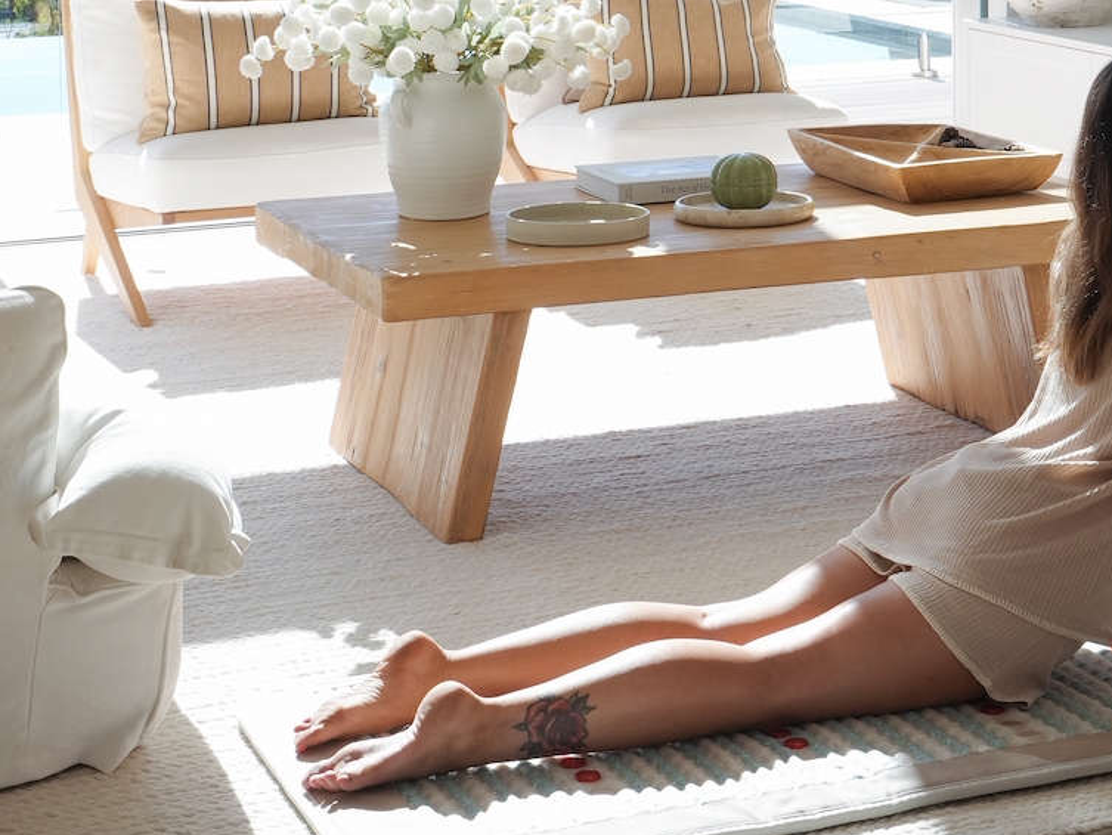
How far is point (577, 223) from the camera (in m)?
3.77
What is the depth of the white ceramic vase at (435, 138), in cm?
395.1
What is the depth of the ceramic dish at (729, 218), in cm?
399.4
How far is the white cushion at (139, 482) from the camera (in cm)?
260.7
